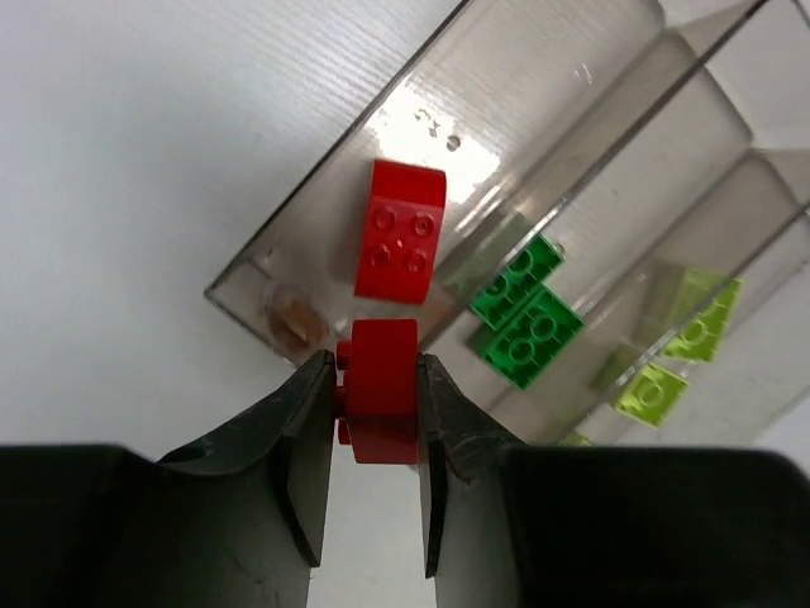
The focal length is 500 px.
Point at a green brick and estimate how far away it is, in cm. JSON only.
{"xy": [538, 332], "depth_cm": 25.0}
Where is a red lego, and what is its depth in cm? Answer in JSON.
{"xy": [406, 199], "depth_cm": 20.5}
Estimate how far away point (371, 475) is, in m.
0.29
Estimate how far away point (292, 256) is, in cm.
24.8
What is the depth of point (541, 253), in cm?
23.7
